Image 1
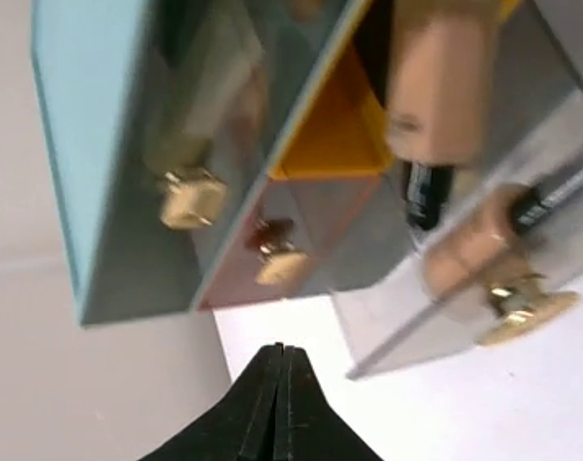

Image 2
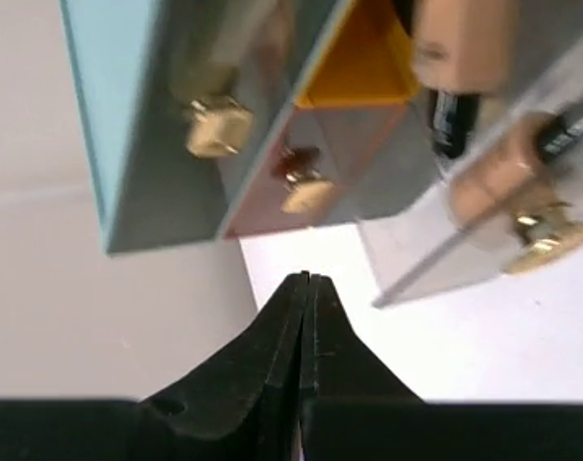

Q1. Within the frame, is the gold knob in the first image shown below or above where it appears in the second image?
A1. below

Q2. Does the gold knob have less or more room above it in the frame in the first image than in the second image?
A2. more

